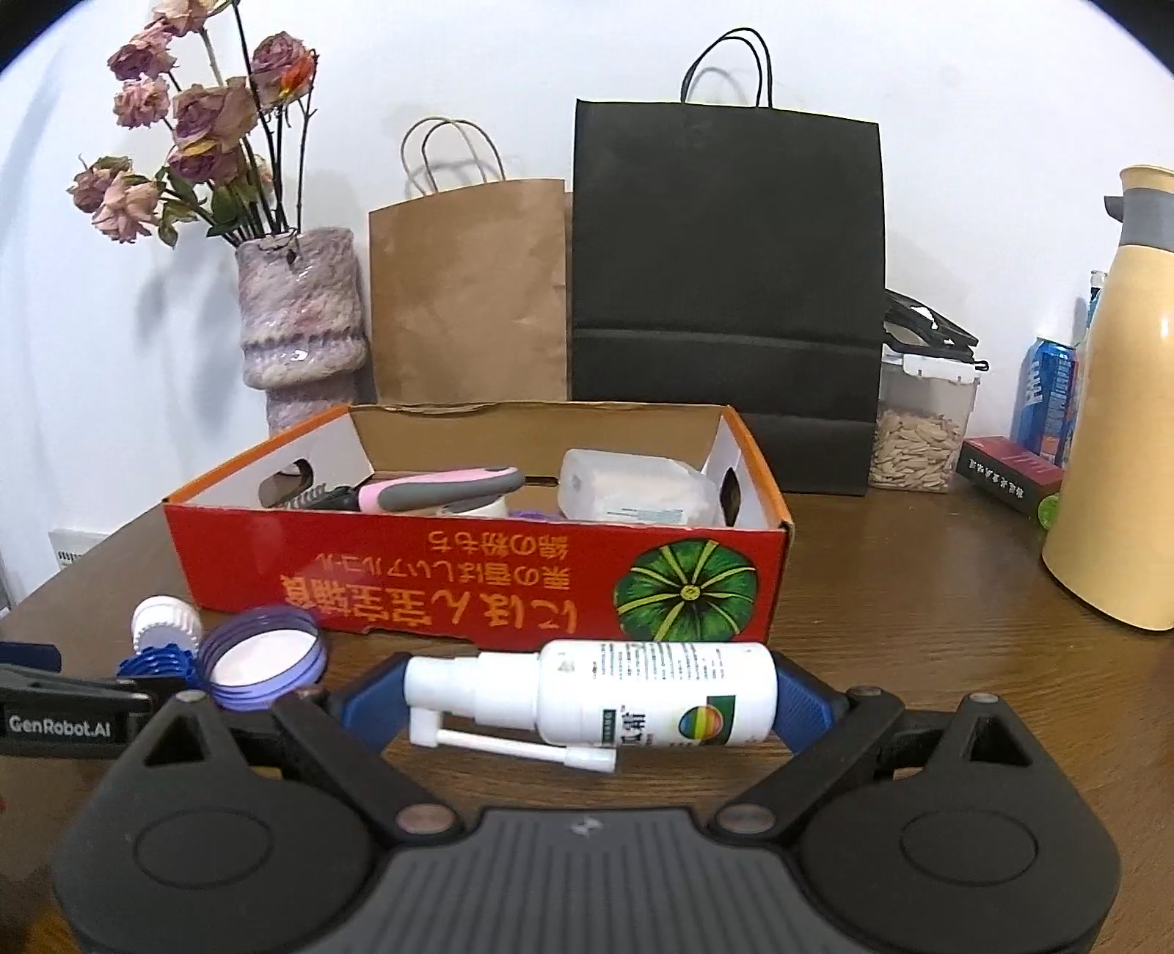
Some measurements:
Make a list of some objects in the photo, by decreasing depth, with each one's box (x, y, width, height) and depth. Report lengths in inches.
1. brown paper bag: [369, 117, 199, 287], 18.0 in
2. stone flower vase: [236, 227, 132, 208], 17.2 in
3. clear plastic container: [869, 346, 112, 146], 16.0 in
4. red cardboard box: [956, 437, 108, 82], 15.7 in
5. black paper bag: [571, 28, 315, 466], 14.9 in
6. clear plastic container: [558, 448, 165, 78], 12.8 in
7. red cardboard box: [164, 402, 630, 248], 9.6 in
8. purple round lid: [197, 605, 130, 106], 8.5 in
9. white plastic cap: [131, 595, 72, 58], 8.1 in
10. white plastic cap: [404, 652, 135, 77], 4.7 in

